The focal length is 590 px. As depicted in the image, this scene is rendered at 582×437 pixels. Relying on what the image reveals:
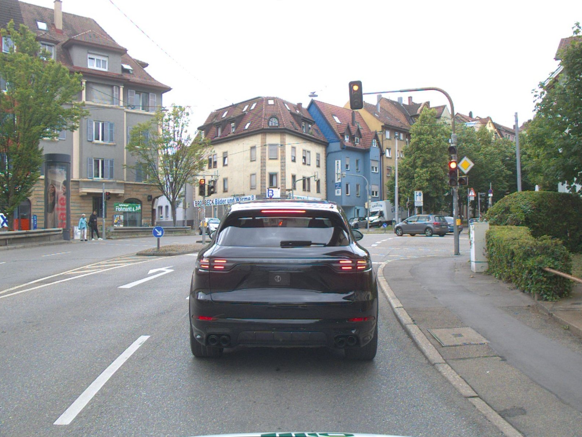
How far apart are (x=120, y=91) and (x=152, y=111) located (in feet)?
12.5

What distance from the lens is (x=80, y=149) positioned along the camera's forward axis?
172 feet

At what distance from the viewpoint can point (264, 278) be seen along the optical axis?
18.1 feet

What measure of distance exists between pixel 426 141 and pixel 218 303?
61.5 m

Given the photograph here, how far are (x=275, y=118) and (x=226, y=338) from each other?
213 ft

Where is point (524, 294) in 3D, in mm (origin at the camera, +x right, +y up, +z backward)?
(3794, -1167, -9641)

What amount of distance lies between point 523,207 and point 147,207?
45.5m

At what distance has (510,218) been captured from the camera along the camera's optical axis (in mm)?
15687

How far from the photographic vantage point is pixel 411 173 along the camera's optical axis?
65.1 m

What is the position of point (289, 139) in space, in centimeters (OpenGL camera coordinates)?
(-19, 906, -7049)

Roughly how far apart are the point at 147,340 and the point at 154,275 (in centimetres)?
731

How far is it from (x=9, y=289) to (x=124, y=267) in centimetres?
473

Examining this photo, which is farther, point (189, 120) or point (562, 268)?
point (189, 120)

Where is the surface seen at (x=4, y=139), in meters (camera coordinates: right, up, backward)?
(-14.46, 3.78, -29.26)

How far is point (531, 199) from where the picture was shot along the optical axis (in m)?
15.9

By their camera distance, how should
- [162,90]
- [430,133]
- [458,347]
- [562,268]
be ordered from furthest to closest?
1. [430,133]
2. [162,90]
3. [562,268]
4. [458,347]

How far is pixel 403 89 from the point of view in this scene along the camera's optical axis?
21.6 m

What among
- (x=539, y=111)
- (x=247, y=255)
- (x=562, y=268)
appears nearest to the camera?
(x=247, y=255)

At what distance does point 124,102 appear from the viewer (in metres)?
55.4

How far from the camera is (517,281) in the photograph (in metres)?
10.3

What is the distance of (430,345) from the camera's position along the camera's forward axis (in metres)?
6.75

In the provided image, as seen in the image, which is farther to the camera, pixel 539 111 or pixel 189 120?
pixel 189 120

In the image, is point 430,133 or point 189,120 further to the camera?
point 430,133
